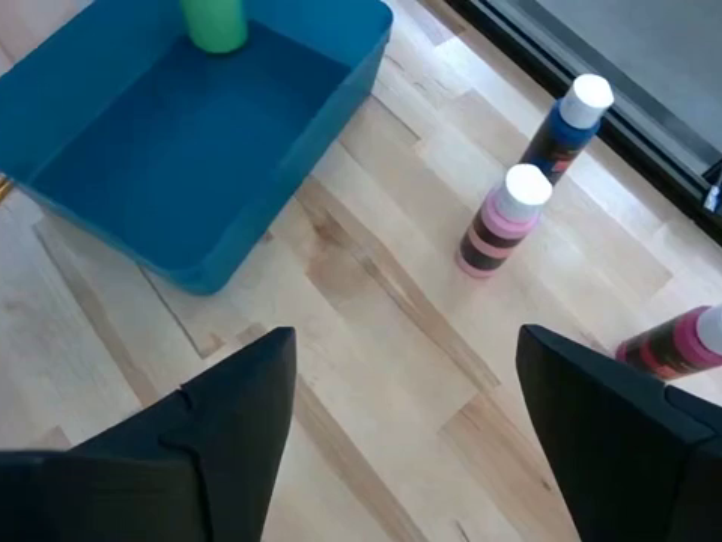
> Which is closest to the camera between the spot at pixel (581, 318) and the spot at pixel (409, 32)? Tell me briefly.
It's the spot at pixel (581, 318).
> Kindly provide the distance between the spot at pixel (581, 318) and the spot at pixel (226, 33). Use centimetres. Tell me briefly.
They're about 35.7 cm apart.
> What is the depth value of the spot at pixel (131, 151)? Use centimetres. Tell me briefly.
That's 37.4 cm.
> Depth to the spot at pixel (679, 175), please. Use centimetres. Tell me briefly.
The camera is 38.0 cm from the spot at pixel (679, 175).
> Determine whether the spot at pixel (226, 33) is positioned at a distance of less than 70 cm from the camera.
yes
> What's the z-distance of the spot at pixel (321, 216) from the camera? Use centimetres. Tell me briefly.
The camera is 36.5 cm from the spot at pixel (321, 216).
